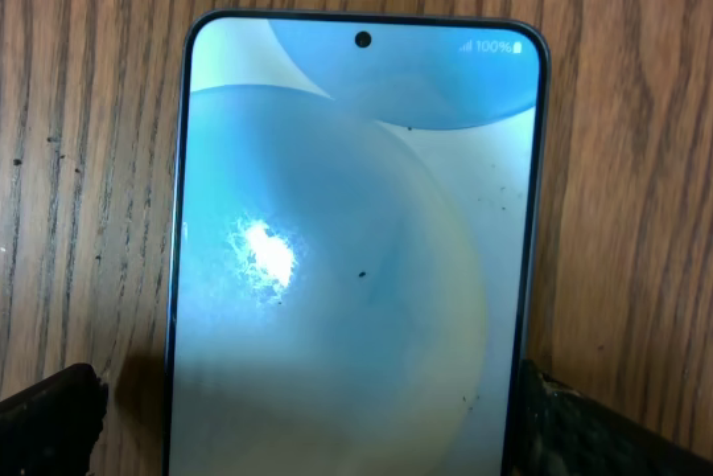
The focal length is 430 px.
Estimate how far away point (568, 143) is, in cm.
9.5
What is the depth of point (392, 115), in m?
0.09
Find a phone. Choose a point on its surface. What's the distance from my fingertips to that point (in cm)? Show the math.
Where the fingertips would meet: pixel (305, 390), depth ≈ 9.5 cm
Phone: pixel (357, 251), depth ≈ 9.1 cm
Forward = object depth − fingertip depth = 9.1 − 9.5 = -0.4 cm
Right of the fingertips ≈ 1.1 cm
Down from the fingertips ≈ -3.1 cm
Distance = √(forward² + right² + down²) = √((-0.4)² + 1.1² + (-3.1)²) = 3.3 cm
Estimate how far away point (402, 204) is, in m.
0.09
